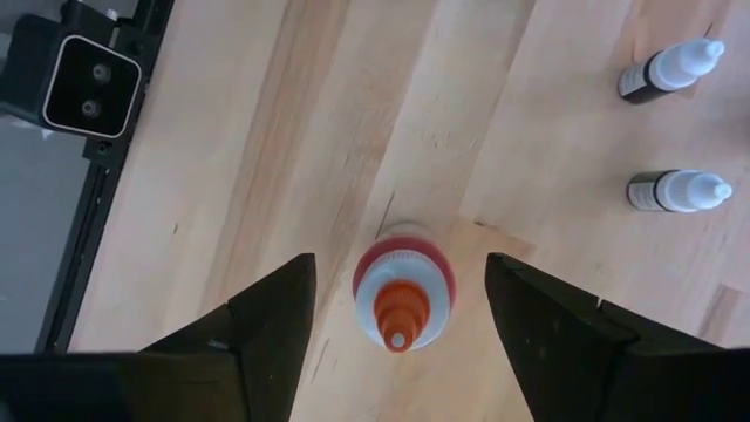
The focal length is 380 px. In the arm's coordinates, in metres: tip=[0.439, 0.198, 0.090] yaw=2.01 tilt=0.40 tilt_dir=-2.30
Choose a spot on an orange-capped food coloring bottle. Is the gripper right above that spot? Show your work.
Orange-capped food coloring bottle: pixel (401, 294)
Going straight down, the gripper lands at: (410, 273)
Gap right in the picture ~ -0.001 m
Gap up in the picture ~ -0.005 m
Picture right, in the arm's axes = (cos(yaw), sin(yaw)) = (cos(2.01), sin(2.01)) = (-0.425, 0.905)
Picture up, in the arm's axes = (-sin(yaw), cos(yaw)) = (-0.905, -0.425)
Move = gap right * picture right + gap up * picture up = -0.001 * (-0.425, 0.905) + (-0.005) * (-0.905, -0.425) = (0.005, 0.001) m
Target = tip + move = (0.439, 0.198) + (0.005, 0.001) = (0.444, 0.199) m
Distance to move = sqrt(0.005**2 + 0.001**2) = 0.005 m
Lined up (within 0.02 m)? 0.005 < 0.02, so yes
